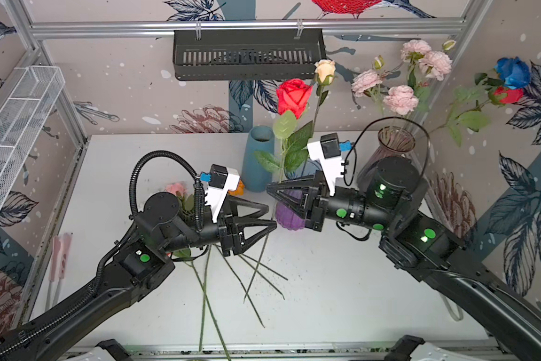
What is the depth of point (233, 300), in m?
0.869
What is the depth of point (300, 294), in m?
0.875
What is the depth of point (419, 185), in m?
0.464
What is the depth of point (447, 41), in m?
0.907
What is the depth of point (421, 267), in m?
0.483
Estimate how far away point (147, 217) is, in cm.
52.4
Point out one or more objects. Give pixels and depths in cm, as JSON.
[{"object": "blue artificial rose", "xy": [513, 73], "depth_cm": 72.9}, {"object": "red artificial rose", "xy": [466, 112], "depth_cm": 81.4}, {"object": "black hanging basket shelf", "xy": [233, 52], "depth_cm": 110.3}]
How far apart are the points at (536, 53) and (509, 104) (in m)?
0.114
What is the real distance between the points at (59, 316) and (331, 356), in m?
0.639
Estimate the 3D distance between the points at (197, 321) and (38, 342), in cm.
46.5
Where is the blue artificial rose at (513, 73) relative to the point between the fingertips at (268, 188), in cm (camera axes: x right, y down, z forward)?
54.1, -23.6, 13.2
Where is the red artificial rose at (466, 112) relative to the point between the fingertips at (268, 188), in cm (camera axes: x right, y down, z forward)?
49.8, -16.6, 21.7
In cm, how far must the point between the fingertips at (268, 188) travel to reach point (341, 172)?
12.5
